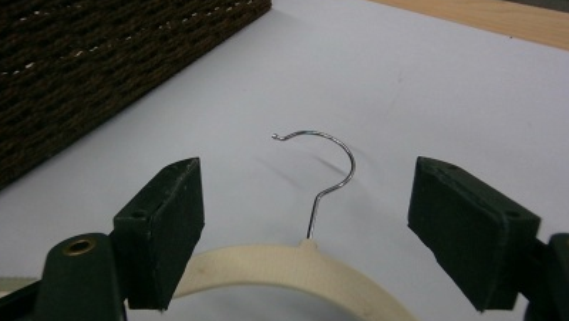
Q1. Report the depth value at the surface at (117,84).
A1. 25.9 cm, roughly.

Q2. Report the depth value at the surface at (339,233).
A2. 18.3 cm, roughly.

Q3. Report the depth value at the surface at (352,44).
A3. 29.0 cm, roughly.

Q4. Report the depth value at the surface at (344,10).
A4. 32.8 cm, roughly.

Q5. Report the depth value at the hook near (353,164).
A5. 21.0 cm, roughly.

Q6. Report the depth value at the surface at (356,100).
A6. 24.6 cm, roughly.

